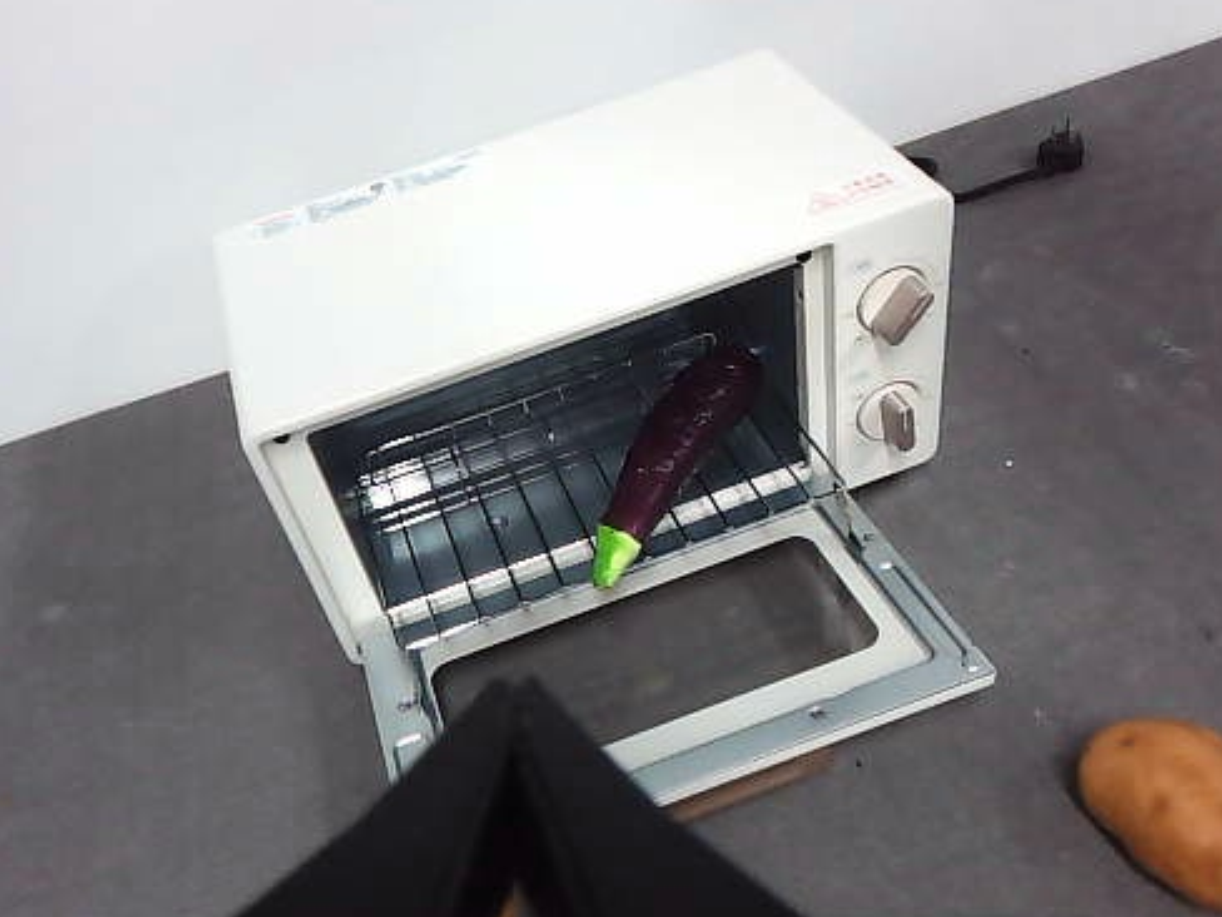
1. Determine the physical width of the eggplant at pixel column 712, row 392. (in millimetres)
36
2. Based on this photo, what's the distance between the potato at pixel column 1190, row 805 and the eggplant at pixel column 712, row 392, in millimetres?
287
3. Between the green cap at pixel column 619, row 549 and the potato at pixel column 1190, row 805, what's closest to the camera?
potato
